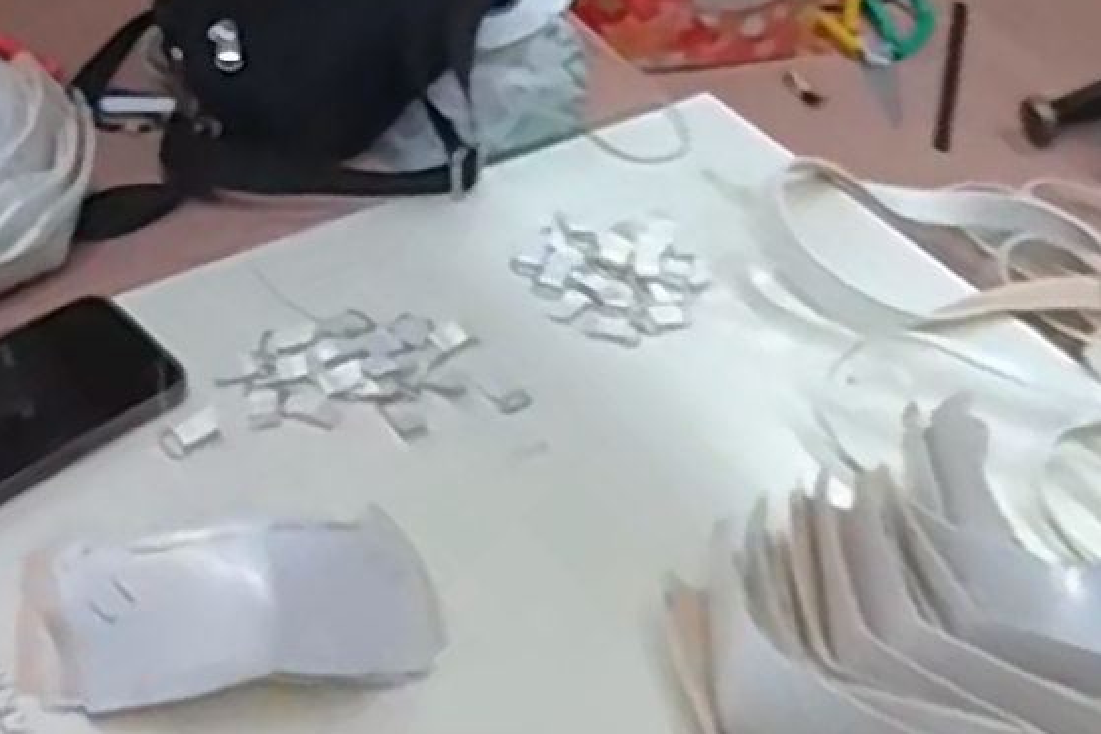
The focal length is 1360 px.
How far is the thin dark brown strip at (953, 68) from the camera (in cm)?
100.0
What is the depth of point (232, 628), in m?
0.46
